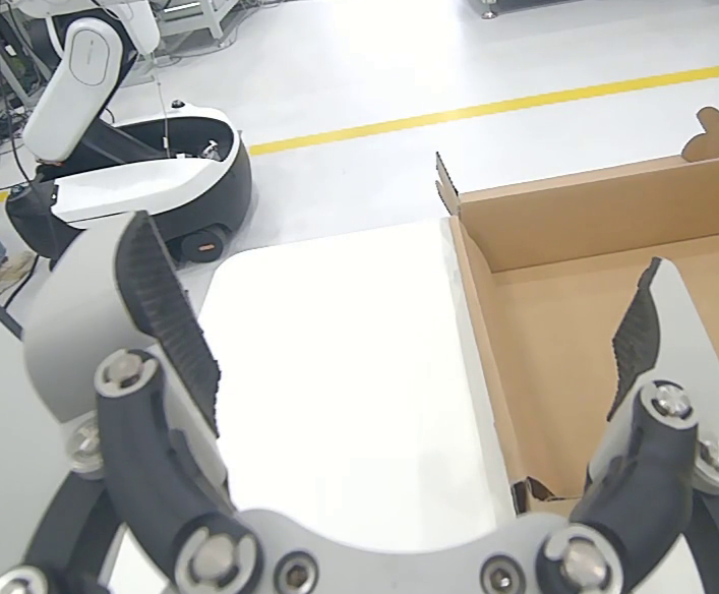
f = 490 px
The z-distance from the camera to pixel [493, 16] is 259.8 centimetres.
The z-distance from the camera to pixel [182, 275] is 163.0 centimetres.
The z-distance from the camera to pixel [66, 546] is 7.9 centimetres.
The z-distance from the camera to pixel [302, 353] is 40.6 centimetres.
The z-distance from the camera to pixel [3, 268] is 183.8 centimetres.
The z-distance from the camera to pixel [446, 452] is 33.1 centimetres.
